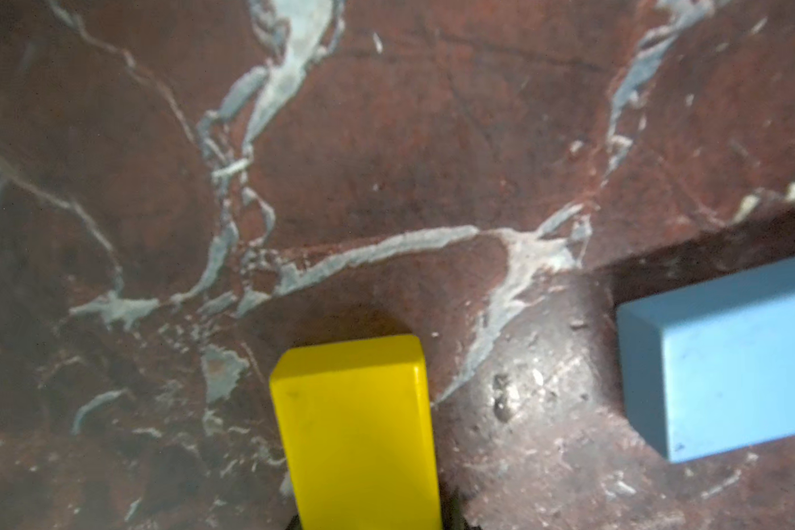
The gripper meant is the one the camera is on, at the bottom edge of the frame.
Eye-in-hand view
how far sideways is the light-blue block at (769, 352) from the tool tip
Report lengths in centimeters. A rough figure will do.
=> 7 cm right
